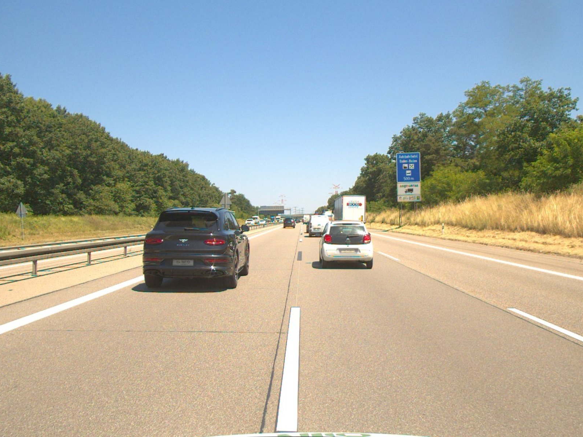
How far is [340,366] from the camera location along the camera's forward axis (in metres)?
6.08

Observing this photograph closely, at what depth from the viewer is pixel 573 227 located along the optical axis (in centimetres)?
2885

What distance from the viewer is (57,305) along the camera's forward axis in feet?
33.3

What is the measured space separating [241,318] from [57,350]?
2.81 metres

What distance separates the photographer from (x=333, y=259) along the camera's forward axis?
16.9 meters

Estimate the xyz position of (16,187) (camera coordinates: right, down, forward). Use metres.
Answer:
(-35.51, -3.78, 76.18)

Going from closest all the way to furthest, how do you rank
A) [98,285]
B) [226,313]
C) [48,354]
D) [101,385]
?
[101,385] → [48,354] → [226,313] → [98,285]

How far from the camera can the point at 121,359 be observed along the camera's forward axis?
6313 mm

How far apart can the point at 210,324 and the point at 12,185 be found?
246 ft

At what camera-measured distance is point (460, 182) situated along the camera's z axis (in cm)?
6220

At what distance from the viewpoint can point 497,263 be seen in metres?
19.8

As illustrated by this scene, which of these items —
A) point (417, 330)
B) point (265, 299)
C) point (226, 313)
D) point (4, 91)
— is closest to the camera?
point (417, 330)

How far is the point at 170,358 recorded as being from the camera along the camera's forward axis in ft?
21.0

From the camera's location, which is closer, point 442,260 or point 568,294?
point 568,294

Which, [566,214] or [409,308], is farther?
[566,214]

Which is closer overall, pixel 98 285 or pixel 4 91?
pixel 98 285

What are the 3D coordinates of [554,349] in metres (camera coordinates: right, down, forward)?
(3.06, 1.45, 6.85)

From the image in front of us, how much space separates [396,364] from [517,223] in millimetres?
33154

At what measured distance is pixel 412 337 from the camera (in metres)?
7.48

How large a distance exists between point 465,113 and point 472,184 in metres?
16.7

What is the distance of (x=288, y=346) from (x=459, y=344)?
81.4 inches

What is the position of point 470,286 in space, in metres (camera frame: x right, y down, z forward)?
(3.98, 1.43, 13.09)

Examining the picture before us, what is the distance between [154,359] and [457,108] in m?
73.4
